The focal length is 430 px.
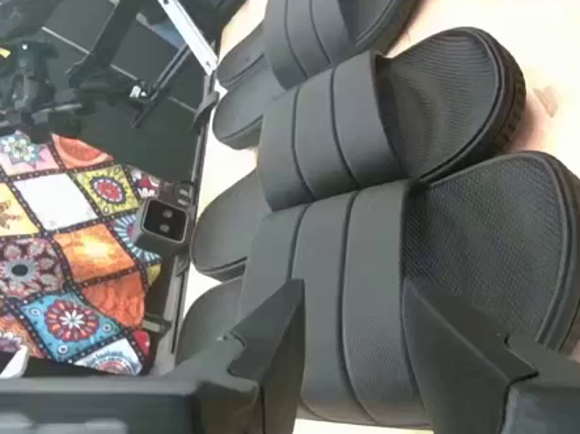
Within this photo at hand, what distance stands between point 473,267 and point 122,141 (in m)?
2.798

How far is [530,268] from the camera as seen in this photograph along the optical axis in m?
0.132

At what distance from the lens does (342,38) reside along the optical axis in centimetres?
29.7

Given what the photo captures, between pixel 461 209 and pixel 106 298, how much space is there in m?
2.197

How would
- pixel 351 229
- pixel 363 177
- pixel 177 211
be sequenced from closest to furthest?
1. pixel 351 229
2. pixel 363 177
3. pixel 177 211

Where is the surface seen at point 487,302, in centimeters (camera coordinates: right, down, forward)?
(6.6, 2.9, 13.7)

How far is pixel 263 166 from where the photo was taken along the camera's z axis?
9.61 inches

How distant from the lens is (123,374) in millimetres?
1970

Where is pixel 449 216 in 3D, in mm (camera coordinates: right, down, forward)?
(64, 0, 167)

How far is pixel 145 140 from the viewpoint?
2734 mm

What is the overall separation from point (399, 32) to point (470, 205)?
0.188 m

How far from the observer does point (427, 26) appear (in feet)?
0.911

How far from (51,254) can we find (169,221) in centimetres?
190.8

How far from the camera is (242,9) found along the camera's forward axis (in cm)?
68.0

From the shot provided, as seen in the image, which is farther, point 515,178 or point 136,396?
point 515,178

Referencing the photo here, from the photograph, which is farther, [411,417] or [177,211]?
[177,211]

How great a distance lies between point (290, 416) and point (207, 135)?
48.8 cm

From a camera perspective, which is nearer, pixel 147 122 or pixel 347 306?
pixel 347 306

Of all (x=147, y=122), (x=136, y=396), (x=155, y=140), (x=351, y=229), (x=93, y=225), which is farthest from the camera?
(x=155, y=140)

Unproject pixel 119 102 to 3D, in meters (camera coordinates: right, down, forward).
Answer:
(-0.323, -0.218, 0.828)

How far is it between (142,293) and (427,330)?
2314 mm

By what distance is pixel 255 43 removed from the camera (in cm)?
45.7

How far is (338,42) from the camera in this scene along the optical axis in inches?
11.82
